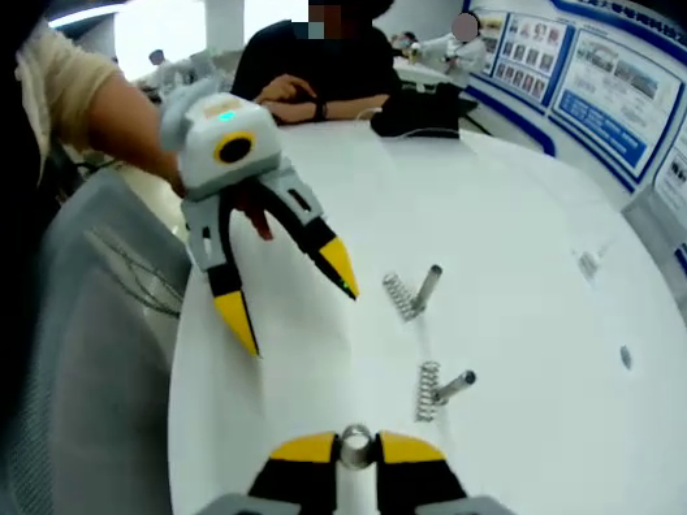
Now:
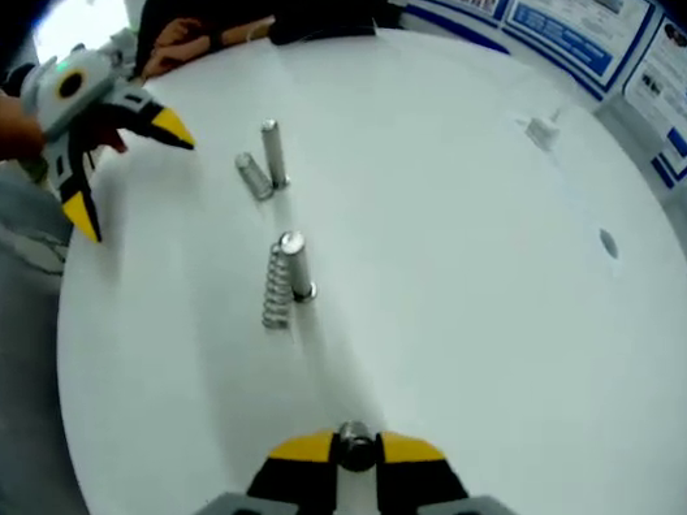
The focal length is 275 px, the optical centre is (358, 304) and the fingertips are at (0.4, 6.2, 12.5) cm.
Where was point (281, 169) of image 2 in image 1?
[428, 298]
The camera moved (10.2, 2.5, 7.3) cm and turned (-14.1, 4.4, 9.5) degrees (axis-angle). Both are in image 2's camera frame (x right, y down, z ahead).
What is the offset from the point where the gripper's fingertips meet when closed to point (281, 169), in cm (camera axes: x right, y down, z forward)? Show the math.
Same point in image 1: (428, 298)
Lens distortion: too large to triangulate
Depth by eye ≈ 17.8 cm
Right of the camera ≈ -5.6 cm
Down from the camera ≈ -9.9 cm
Offset = (right, down, depth) - fingertips = (-5.6, -9.9, 17.8) - (0.4, 6.2, 12.5) = (-6.0, -16.1, 5.3) cm
Would closing now pinch that exact spot? no
